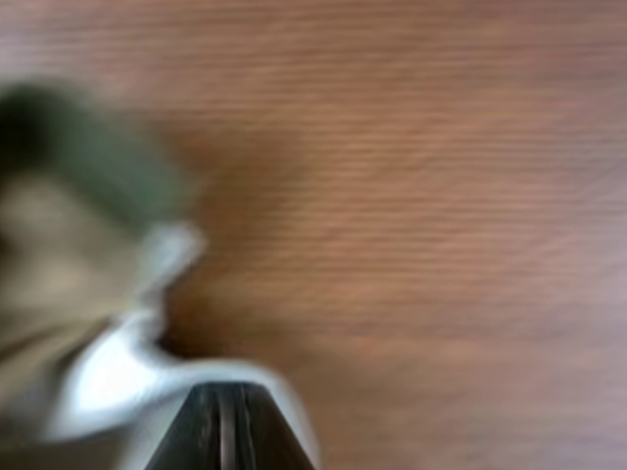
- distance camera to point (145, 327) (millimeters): 108
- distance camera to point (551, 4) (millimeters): 111
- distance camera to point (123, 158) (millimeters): 105
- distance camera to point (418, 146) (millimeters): 112
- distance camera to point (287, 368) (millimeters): 113
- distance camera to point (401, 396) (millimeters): 114
